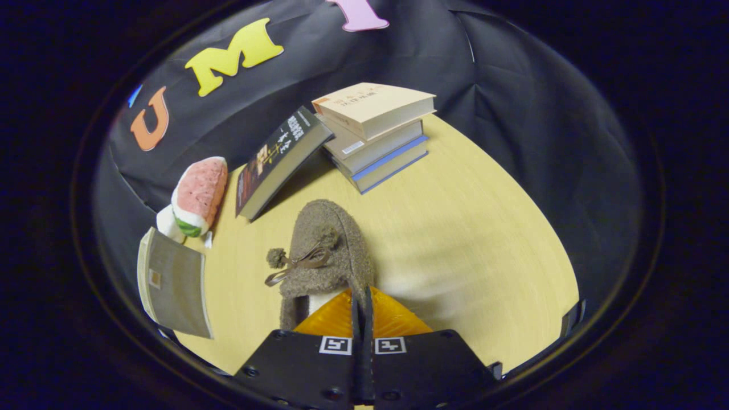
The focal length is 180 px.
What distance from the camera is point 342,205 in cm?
30.7

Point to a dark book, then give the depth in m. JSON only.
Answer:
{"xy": [279, 159], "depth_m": 0.286}

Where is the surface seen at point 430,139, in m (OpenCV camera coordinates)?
(0.136, -0.177, 0.370)

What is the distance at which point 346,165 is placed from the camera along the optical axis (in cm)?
26.9

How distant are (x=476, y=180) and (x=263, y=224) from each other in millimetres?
411

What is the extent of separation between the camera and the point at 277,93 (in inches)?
17.31

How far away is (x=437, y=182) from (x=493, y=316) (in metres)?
0.247

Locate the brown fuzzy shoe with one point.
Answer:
(326, 250)

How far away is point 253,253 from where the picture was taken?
0.287m

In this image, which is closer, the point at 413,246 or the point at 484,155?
the point at 413,246

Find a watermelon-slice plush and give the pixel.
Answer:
(198, 196)

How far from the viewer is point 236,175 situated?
48.2cm

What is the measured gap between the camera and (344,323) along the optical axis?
3.37 inches

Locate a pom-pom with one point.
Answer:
[277,257]

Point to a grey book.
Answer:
[173, 282]

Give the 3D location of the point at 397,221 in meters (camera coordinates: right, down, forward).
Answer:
(0.039, 0.022, 0.259)

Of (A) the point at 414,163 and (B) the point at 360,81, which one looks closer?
(A) the point at 414,163

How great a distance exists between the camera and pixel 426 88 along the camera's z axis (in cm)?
55.3

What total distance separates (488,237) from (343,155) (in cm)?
24.6

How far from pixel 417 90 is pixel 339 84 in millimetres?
306

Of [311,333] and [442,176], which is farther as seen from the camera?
[442,176]

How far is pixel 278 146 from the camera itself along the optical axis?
0.312m
